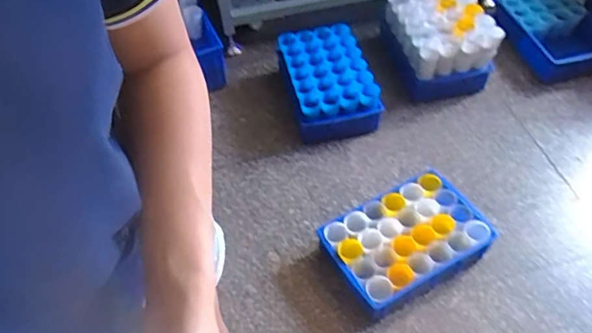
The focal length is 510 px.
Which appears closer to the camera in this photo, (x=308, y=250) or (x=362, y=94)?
(x=308, y=250)

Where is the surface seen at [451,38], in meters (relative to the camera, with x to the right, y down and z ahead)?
(0.454, -0.375, 1.533)

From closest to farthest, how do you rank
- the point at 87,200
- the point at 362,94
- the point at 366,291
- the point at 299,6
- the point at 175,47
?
the point at 87,200, the point at 175,47, the point at 366,291, the point at 362,94, the point at 299,6

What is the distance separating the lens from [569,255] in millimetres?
1339

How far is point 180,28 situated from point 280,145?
1252 mm

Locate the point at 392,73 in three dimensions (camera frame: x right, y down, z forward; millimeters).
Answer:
(318, -307, 1715)

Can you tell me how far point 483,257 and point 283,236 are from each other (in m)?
0.536

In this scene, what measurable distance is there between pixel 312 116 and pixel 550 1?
95.0 cm

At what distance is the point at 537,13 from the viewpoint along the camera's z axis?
1.805 m

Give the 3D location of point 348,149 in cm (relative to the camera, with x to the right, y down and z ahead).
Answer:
(16.3, -5.1, 160.7)

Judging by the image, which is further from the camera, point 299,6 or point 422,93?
point 299,6

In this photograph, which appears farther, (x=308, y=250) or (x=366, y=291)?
(x=308, y=250)

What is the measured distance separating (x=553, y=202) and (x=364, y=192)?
1.674ft

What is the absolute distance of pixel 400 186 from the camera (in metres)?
1.392

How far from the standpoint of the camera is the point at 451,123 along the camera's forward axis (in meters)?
1.609

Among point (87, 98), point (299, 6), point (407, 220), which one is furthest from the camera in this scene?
point (299, 6)

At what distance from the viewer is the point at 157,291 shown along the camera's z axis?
0.344 metres

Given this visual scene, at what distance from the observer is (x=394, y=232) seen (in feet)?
4.234

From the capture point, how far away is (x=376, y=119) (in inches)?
61.34

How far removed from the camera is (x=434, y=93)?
166.3cm

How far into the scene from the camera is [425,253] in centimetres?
123.2

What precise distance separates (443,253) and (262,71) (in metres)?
0.951

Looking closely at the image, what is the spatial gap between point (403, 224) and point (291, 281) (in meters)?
0.325
